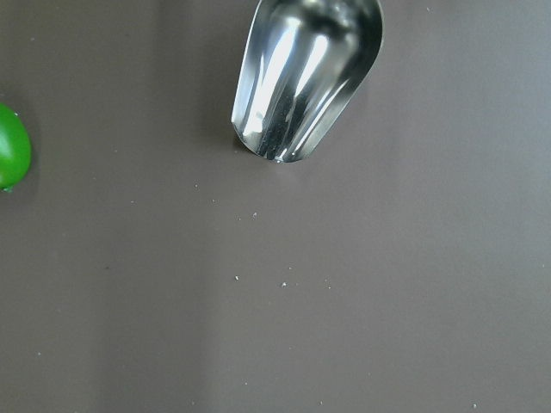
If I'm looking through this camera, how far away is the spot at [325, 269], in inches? 13.0
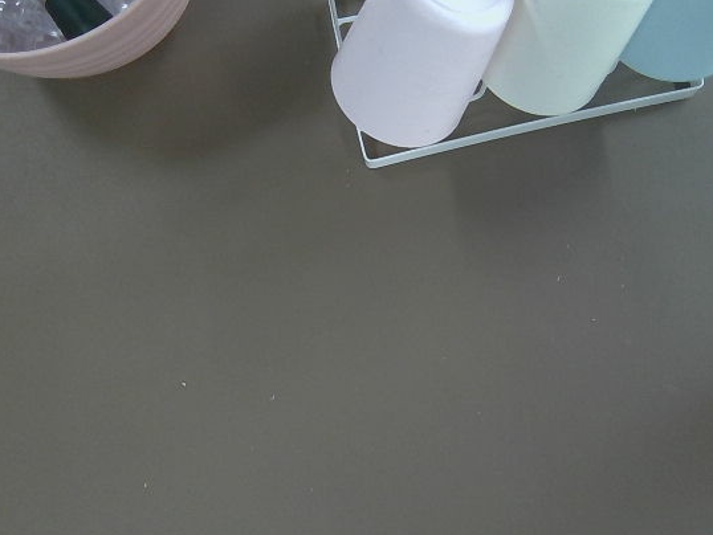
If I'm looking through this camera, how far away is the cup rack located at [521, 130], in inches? 15.9
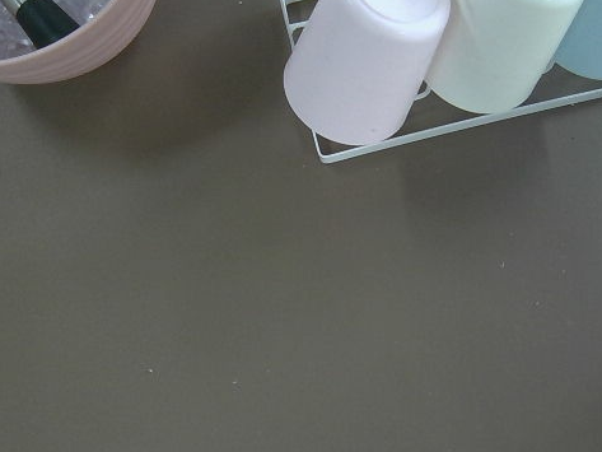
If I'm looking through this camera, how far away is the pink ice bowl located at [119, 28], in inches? 15.4
